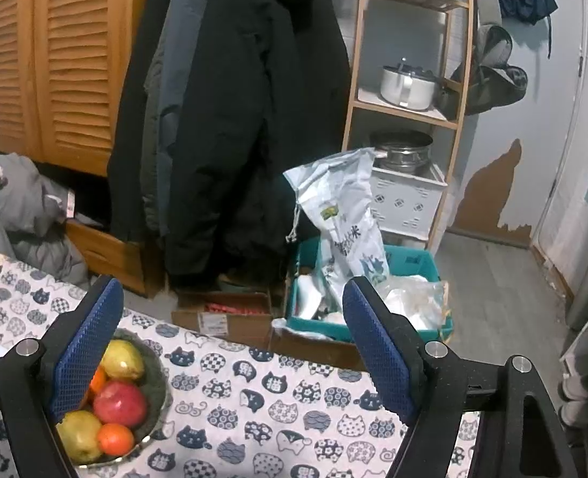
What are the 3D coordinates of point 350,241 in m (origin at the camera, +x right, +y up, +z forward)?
(0.118, -0.007, 0.689)

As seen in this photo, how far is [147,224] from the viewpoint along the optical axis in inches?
28.79

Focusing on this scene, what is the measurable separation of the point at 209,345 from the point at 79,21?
31.96 inches

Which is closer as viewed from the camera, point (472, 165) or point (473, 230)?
point (472, 165)

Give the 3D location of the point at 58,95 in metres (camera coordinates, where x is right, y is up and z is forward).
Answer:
(-0.645, 0.390, 0.686)

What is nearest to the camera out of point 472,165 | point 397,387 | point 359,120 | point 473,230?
point 397,387

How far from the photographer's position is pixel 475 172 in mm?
1516

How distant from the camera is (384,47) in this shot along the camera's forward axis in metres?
0.905

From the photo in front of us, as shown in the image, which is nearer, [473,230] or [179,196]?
[179,196]

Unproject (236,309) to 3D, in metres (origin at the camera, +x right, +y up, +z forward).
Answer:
(-0.162, -0.206, 0.944)

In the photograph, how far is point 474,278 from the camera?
139.8 centimetres

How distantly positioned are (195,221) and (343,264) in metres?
0.315

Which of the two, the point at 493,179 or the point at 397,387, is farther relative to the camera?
the point at 493,179

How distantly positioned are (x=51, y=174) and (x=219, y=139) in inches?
30.28

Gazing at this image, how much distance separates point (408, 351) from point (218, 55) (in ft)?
2.015

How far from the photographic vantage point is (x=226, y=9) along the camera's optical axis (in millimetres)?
512

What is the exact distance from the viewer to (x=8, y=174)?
0.673 metres

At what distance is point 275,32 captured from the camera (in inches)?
22.29

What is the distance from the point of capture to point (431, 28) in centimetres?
84.0

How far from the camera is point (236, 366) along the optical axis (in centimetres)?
46.7

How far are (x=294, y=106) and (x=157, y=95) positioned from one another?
27.9 centimetres

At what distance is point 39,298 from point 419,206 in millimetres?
881

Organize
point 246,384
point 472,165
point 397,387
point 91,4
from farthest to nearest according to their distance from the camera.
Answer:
point 472,165, point 91,4, point 246,384, point 397,387
